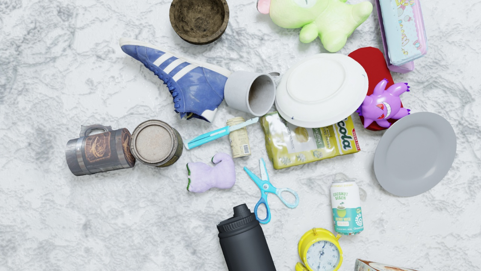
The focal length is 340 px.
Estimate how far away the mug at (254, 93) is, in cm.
68.7
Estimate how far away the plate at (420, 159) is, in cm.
68.7
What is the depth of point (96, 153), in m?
0.647
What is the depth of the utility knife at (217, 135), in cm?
68.9
